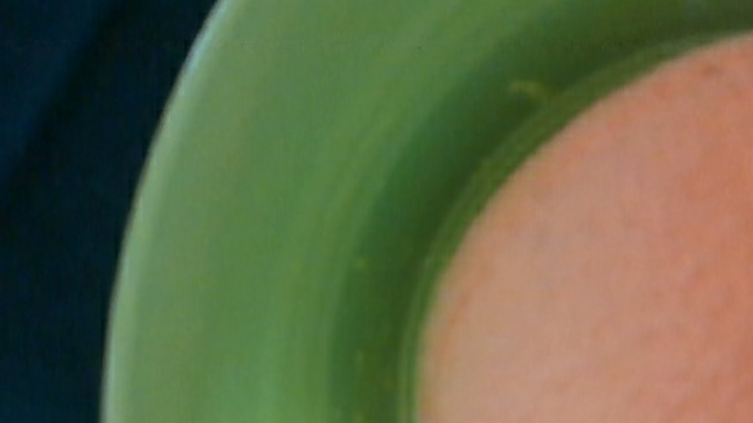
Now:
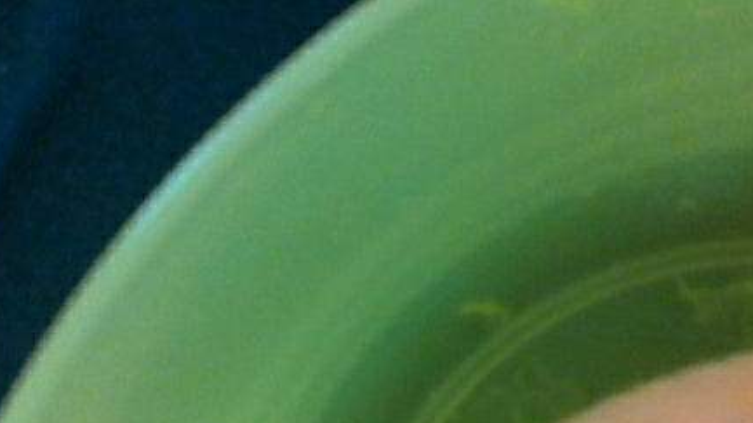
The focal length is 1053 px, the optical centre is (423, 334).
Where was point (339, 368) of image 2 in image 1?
[413, 118]
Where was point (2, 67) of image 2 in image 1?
out of view
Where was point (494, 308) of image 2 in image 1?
[536, 89]
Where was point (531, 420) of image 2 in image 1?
hidden
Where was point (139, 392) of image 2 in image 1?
[287, 52]
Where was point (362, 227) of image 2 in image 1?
out of view
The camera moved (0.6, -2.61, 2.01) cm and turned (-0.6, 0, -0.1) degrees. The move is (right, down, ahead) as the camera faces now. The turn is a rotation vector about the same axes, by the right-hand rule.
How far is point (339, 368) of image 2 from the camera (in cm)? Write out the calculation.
Match in image 1: (413, 118)
Lens distortion: small
With the camera's turn undone = (413, 118) rotated by (0.6, 0, 0.1) degrees = (413, 106)
Shift in y = 106 - 368 = -262 px
Pixels from centre = 106 - 334 = -228 px
Depth = (focal length * move down - pixels from centre * move ahead) / shift = (1053 * (-2.61) - (-228) * 2.01) / (-262) = (-2748.33 - (-458.28)) / (-262) = -2290.05 / (-262) = 8.7 cm
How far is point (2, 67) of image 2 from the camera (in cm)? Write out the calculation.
Match in image 1: out of view, so can't triangulate
Depth by eye ≈ 10.2 cm
